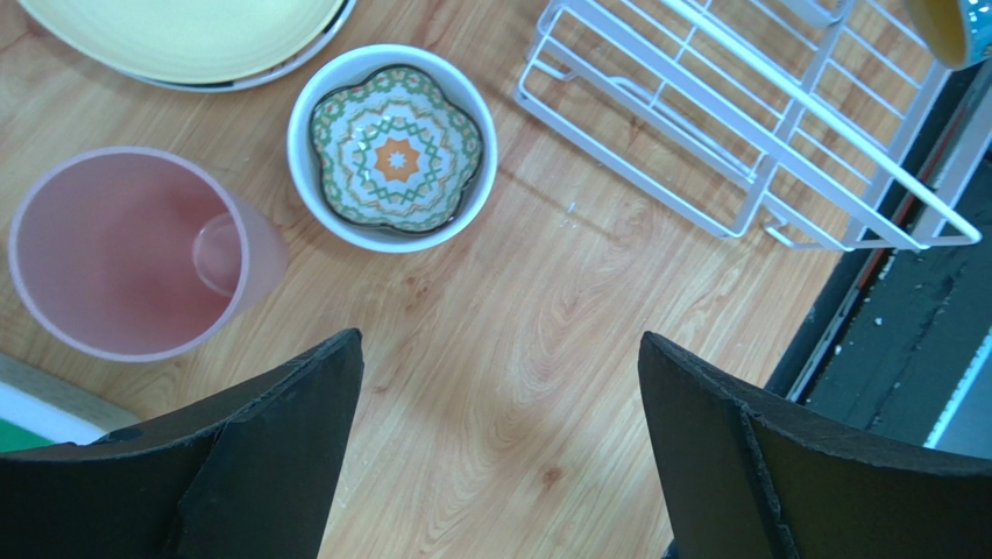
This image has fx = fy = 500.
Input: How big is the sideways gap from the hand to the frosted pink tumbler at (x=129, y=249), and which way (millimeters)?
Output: 193 millimeters to the left.
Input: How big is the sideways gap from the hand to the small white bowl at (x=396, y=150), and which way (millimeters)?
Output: 70 millimeters to the left.
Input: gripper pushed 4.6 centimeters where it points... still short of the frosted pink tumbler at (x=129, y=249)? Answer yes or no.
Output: Yes.
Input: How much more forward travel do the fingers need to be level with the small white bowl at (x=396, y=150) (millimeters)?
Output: 192 millimeters.
